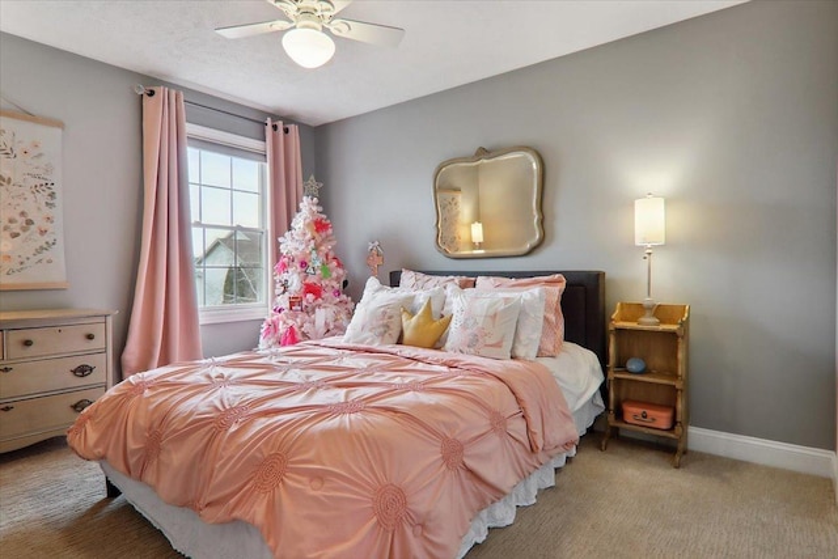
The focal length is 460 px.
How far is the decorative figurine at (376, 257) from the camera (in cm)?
432.4
